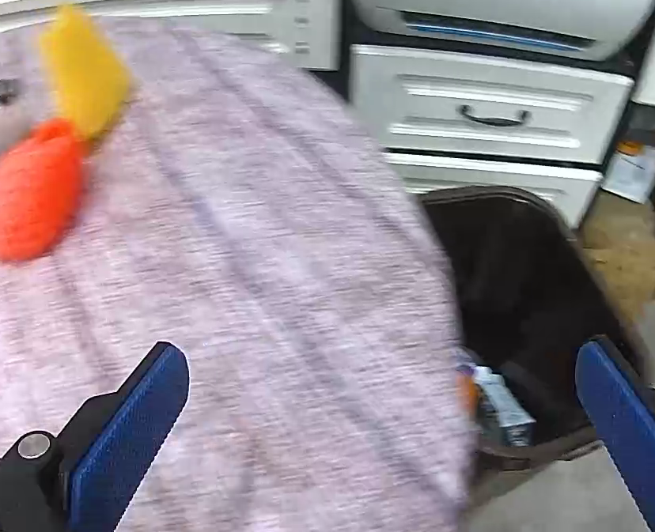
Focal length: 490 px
**Question:** Distance from camera to the spot at (312,234): does it exceed 200mm? Answer yes or no.
**Answer:** yes

**Question:** how far the spot at (198,103) from the spot at (603,468)
Give it in mm.
**Answer:** approx. 953mm

**Question:** Which is nearer to the camera, would you say: the spot at (312,62) or the spot at (97,481)?
**Answer:** the spot at (97,481)

**Question:** Quick one: depth of the spot at (319,379)? Give it in mm.
**Answer:** approx. 194mm

**Question:** What's the distance from my viewpoint to the spot at (198,103)? Give it in mm.
**Answer:** approx. 327mm

**Question:** how far away is the spot at (312,62) from the spot at (97,481)
Give it in mm.
**Answer:** approx. 645mm

